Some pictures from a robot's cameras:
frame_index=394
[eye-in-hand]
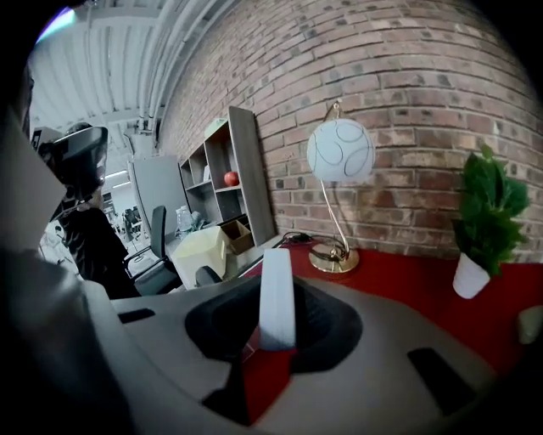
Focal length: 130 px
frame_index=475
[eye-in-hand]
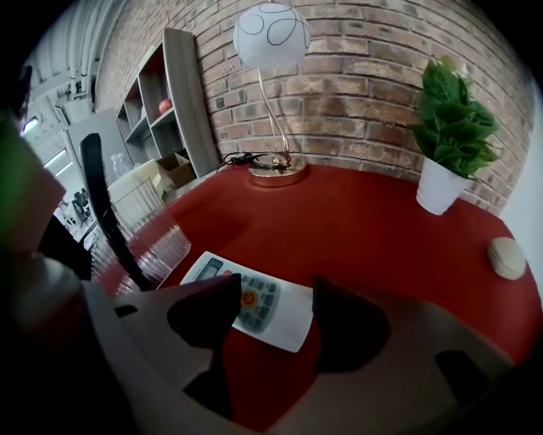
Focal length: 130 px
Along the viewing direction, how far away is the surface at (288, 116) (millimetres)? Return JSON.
{"result_mm": 335}
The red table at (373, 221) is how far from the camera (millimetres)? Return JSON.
{"result_mm": 179}
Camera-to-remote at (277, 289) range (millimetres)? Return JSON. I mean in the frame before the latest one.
{"result_mm": 71}
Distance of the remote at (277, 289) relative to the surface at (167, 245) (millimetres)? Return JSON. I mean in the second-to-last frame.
{"result_mm": 1008}
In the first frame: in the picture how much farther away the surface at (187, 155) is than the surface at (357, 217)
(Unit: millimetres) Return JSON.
{"result_mm": 750}
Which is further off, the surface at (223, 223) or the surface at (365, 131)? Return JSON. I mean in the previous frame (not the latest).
{"result": "surface at (223, 223)"}
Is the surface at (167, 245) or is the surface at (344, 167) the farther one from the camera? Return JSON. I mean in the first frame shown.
{"result": "surface at (167, 245)"}
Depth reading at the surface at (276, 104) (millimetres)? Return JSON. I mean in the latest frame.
{"result_mm": 320}
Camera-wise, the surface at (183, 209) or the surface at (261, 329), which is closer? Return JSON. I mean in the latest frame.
{"result": "surface at (261, 329)"}
